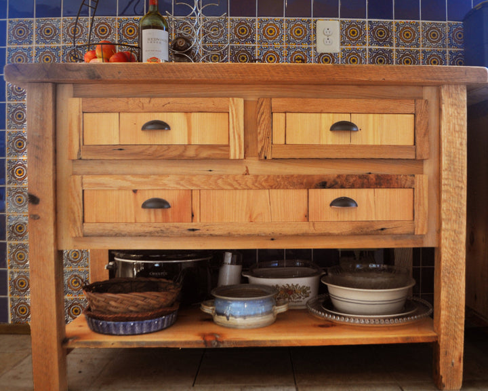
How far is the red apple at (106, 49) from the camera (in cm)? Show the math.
Opposite edges: (110, 42), (97, 57)
True size ≈ 7.2 cm
Size in pixels = √((110 − 97)² + (57 − 42)²) = 20 px
Focal length ≈ 410 px
Distance from the camera = focal length × true size / size in pixels = 410 × 7.2 / 20 = 147.6 cm
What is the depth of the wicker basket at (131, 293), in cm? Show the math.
Opposite edges: (85, 295), (180, 291)
True size ≈ 25.7 cm
Size in pixels = √((180 − 85)² + (295 − 291)²) = 95 px
Distance from the camera = focal length × true size / size in pixels = 410 × 25.7 / 95 = 110.9 cm
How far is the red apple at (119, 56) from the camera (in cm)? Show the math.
Opposite edges: (108, 59), (128, 59)
True size ≈ 6.2 cm
Size in pixels = 128 − 108 = 20 px
Distance from the camera = focal length × true size / size in pixels = 410 × 6.2 / 20 = 127.1 cm
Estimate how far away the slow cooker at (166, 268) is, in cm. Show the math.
Opposite edges: (105, 268), (211, 270)
True size ≈ 33.6 cm
Size in pixels = √((211 − 105)² + (270 − 268)²) = 106 px
Distance from the camera = focal length × true size / size in pixels = 410 × 33.6 / 106 = 130.0 cm
